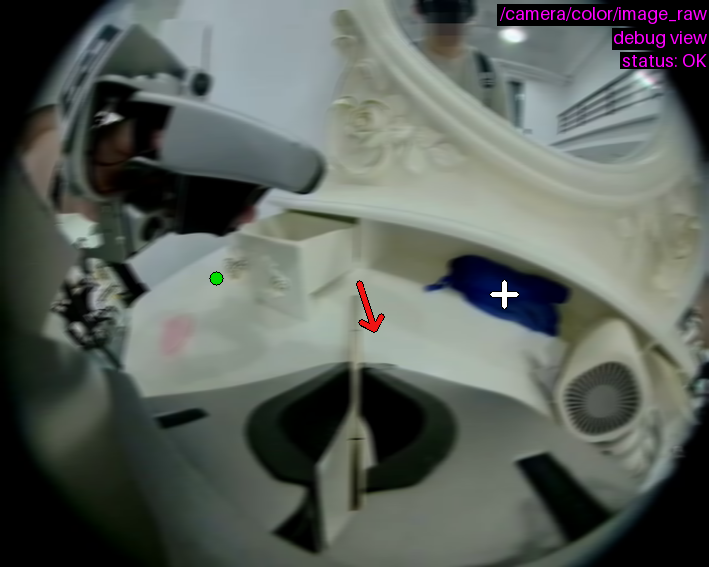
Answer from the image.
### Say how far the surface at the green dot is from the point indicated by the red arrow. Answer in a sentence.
distance from the surface at the green dot to the point indicated by the red arrow is roughly 10.1 in

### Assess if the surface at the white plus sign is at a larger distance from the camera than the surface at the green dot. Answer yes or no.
no

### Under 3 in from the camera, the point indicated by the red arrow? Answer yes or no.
no

